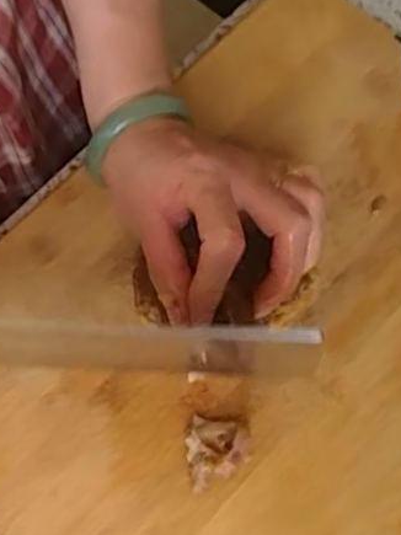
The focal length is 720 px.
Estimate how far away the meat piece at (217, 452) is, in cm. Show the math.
Opposite edges: (199, 414), (199, 490)
Actual size ≈ 4.0 cm
Size in the image = 490 - 414 = 76 px
Distance = focal length * actual size / size in the image = 720 * 4.0 / 76 = 37.9 cm
